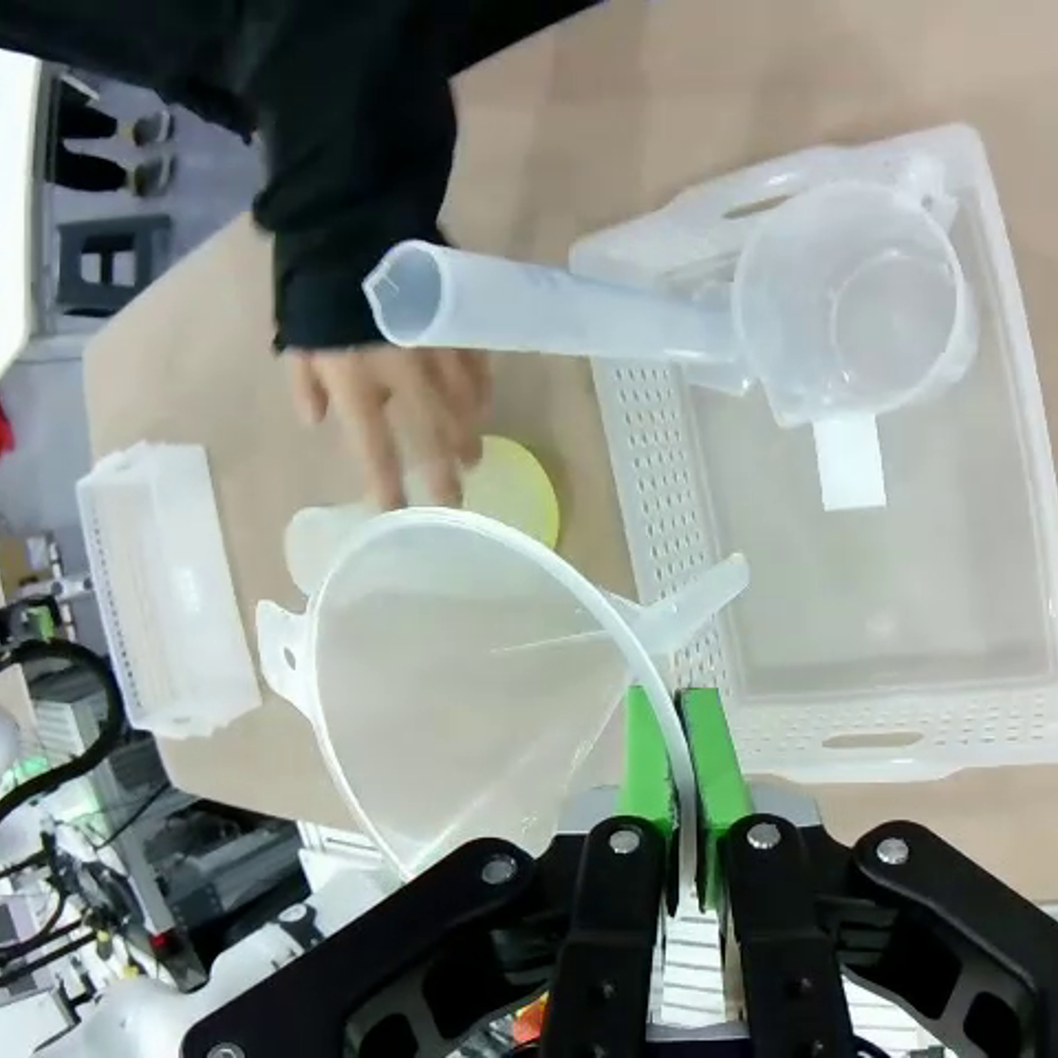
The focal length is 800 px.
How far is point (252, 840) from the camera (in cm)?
203.6
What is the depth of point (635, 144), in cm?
45.0
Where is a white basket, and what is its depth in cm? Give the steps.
Position in the image: (898, 644)
Opposite edges: (625, 518), (1046, 432)
Apparent size = √((1046 − 625)² + (518 − 432)²) = 430 px
Real size ≈ 21.6 cm
Distance = focal length × real size / apparent size = 800 × 21.6 / 430 = 40.2 cm
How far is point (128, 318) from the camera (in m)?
0.762
